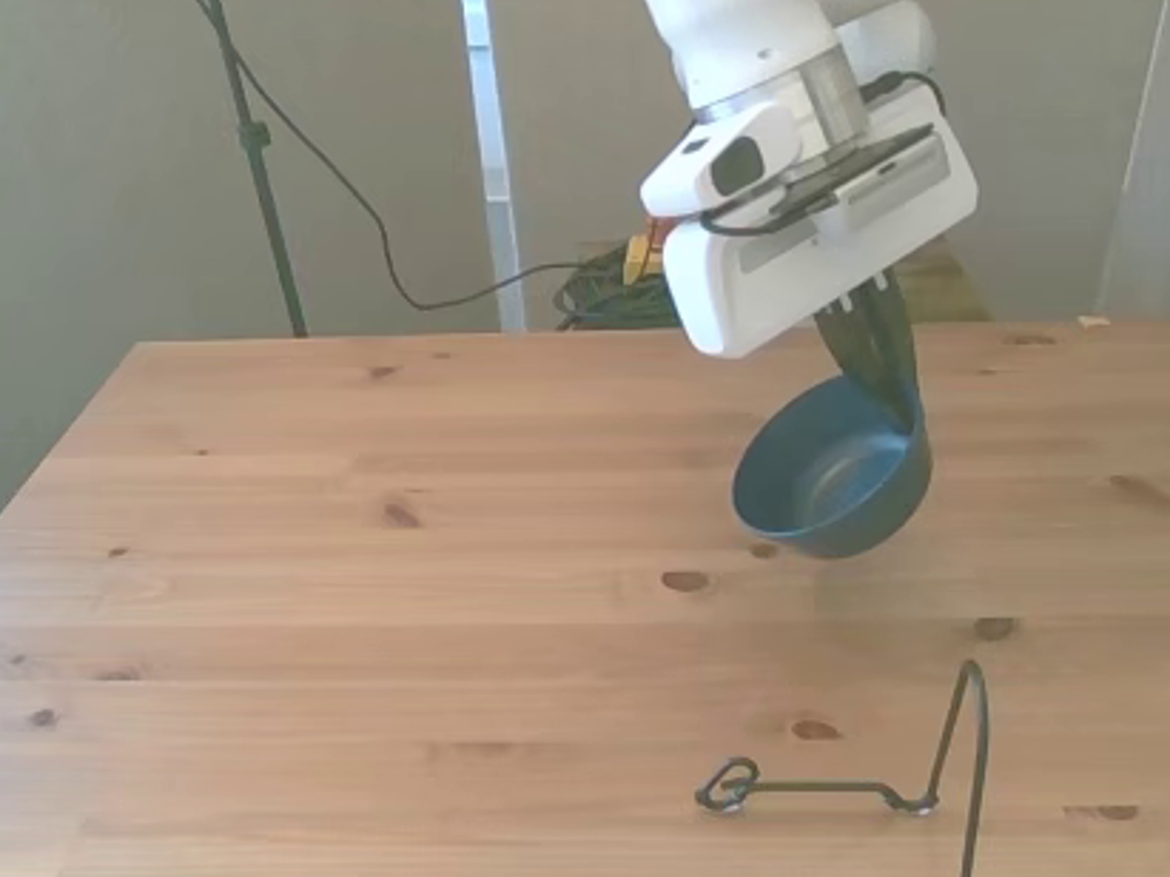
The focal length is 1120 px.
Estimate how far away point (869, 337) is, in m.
0.64
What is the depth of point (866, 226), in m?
0.62
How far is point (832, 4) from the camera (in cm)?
62.5
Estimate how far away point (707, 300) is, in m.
0.58
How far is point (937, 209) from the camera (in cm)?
64.5
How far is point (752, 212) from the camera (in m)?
0.58
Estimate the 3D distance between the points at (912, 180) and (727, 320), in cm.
14.7
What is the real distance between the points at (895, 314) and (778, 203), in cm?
10.5
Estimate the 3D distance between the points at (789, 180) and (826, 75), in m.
0.06
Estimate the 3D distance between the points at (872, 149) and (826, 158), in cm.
4.2
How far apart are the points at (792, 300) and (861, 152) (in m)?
0.09
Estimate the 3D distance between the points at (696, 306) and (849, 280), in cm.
9.4
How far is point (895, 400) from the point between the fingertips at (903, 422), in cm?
2.4
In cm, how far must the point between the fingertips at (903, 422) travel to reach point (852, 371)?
4.6
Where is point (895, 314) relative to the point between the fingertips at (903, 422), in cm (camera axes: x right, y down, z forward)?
-1.0, -6.3, -2.1
